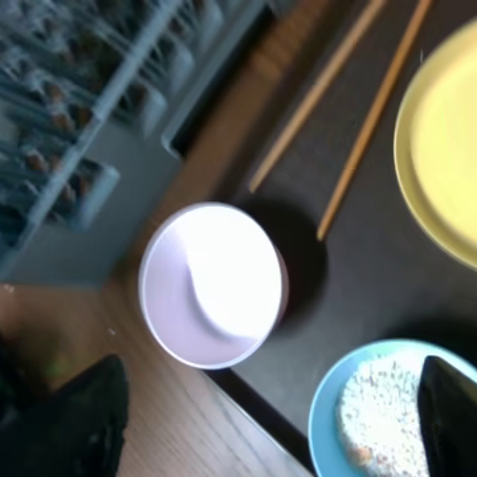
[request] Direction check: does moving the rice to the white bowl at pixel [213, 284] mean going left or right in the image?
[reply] Left.
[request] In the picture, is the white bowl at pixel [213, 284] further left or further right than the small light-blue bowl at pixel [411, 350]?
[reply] Left.
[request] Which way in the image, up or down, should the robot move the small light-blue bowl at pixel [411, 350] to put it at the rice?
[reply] Down.
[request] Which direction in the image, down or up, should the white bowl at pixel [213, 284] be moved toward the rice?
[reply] Down.
